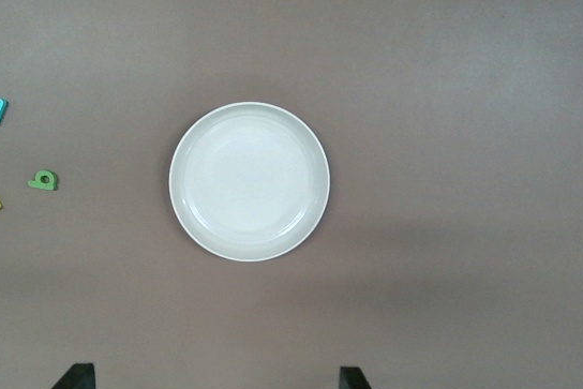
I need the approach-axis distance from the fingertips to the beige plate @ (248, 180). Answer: 14.8 inches
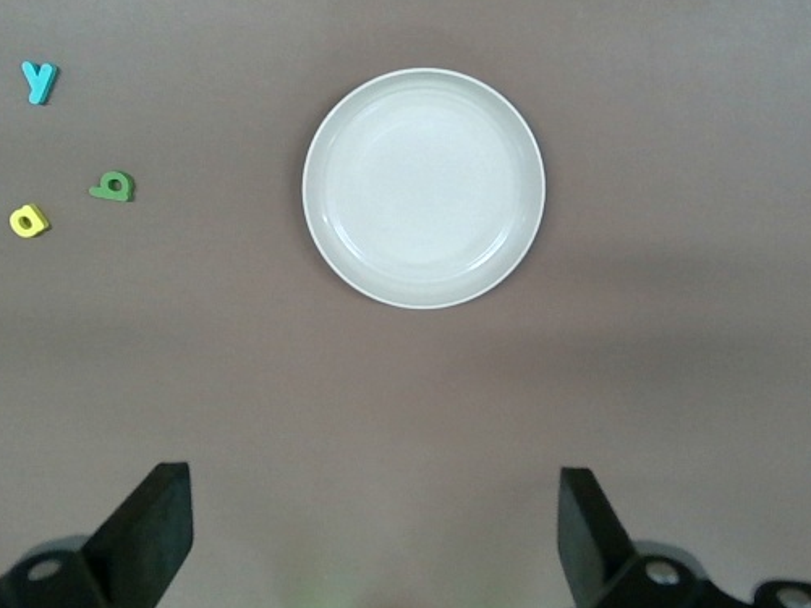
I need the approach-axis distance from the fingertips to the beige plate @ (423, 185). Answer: 14.8 inches
